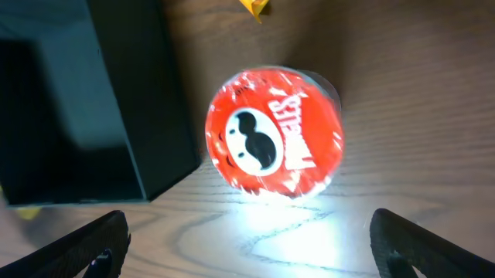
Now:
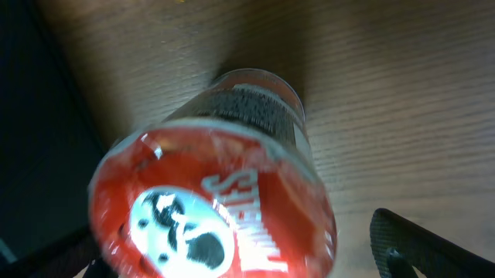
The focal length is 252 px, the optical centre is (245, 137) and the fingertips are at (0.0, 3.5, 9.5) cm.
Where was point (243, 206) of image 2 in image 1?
[290, 121]
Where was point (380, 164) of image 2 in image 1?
[405, 150]
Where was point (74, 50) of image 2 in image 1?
[183, 58]
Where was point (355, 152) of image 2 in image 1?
[383, 139]
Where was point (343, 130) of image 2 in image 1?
[373, 120]
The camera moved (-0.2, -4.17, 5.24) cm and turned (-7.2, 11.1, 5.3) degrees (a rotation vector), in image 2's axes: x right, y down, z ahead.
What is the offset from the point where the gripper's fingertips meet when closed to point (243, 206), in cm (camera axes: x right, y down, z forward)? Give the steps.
Same point in image 1: (290, 121)
Lens distortion: small
Corrected for the turn = (290, 121) rotated by (7.2, -11.1, -5.3) degrees = (238, 87)
Shift in y = 87 - 206 = -119 px
Pixels from centre = 87 - 137 = -50 px
Depth = (focal length * move down - pixels from centre * move ahead) / shift = (252 * (-4.17) - (-50) * 5.24) / (-119) = (-1050.84 - (-262)) / (-119) = -788.84 / (-119) = 6.6 cm
Right of the camera = (x - centre x) * depth / focal length = (243 - 245) * 6.6 / 252 = -0.1 cm
Down from the camera = (y - centre y) * depth / focal length = (206 - 137) * 6.6 / 252 = 1.8 cm
From the fingertips = (right, down, depth) - fingertips = (-0.1, 1.8, 6.6) - (0.0, 3.5, 9.5) = (-0.1, -1.7, -2.9) cm
Would closing now pinch that exact spot? no
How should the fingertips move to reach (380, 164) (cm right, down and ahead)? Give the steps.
Same point in image 1: (405, 150)
Lens distortion: small
Corrected for the turn = (405, 150) rotated by (7.2, -11.1, -5.3) degrees = (343, 107)
Shift in y = 107 - 164 = -57 px
Pixels from centre = 107 - 137 = -30 px
Depth = (focal length * move down - pixels from centre * move ahead) / shift = (252 * (-4.17) - (-30) * 5.24) / (-57) = (-1050.84 - (-157.2)) / (-57) = -893.64 / (-57) = 15.7 cm
Right of the camera = (x - centre x) * depth / focal length = (380 - 245) * 15.7 / 252 = 8.4 cm
Down from the camera = (y - centre y) * depth / focal length = (164 - 137) * 15.7 / 252 = 1.7 cm
From the fingertips = (right, down, depth) - fingertips = (8.4, 1.7, 15.7) - (0.0, 3.5, 9.5) = (8.4, -1.8, 6.2) cm
Would closing now pinch that exact spot? no
